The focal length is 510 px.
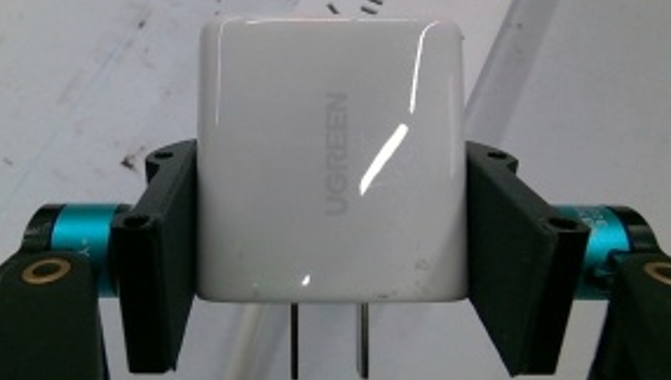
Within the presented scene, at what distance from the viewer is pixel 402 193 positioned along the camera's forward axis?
80mm

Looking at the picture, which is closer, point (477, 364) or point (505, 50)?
point (477, 364)

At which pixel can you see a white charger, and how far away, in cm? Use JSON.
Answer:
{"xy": [329, 163], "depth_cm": 7.8}

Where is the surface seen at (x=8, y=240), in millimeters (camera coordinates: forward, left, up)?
(215, 148, -23)

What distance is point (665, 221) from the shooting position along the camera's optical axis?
0.799 feet

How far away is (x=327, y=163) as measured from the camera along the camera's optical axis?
7.8 centimetres

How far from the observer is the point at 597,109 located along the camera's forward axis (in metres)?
0.257

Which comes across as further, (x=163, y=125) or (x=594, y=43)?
(x=594, y=43)

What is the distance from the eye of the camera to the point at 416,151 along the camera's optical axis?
3.17 inches

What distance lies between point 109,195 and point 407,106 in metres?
0.185

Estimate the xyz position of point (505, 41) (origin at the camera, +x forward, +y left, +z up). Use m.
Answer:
(0.264, -0.085, 0.075)

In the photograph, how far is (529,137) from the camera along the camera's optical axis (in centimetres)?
25.0

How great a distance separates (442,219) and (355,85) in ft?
0.081

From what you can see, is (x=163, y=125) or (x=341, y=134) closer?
(x=341, y=134)

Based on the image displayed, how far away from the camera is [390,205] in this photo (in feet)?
0.261

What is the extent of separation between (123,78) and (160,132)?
36 mm

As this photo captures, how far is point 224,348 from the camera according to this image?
0.691ft

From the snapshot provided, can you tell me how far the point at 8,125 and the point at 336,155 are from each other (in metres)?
0.221
